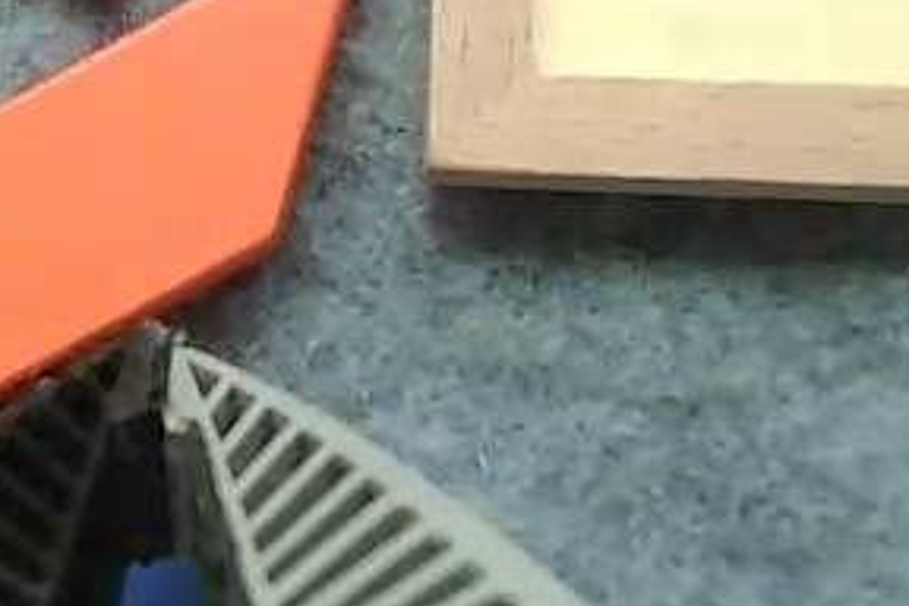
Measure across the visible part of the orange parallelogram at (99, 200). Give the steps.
Actual size ≈ 2.6 cm
Edges: (36, 87), (162, 313)
Size in pixels = √((162 − 36)² + (313 − 87)²) = 259 px
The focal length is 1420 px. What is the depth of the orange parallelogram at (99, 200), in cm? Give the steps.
Depth = focal length × actual size / size in pixels = 1420 × 2.6 / 259 = 14.3 cm
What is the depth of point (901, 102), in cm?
13.3
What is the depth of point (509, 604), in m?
0.089
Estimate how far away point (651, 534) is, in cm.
13.5
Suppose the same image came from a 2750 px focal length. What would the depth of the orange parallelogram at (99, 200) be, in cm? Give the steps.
Depth = focal length × actual size / size in pixels = 2750 × 2.6 / 259 = 27.6 cm
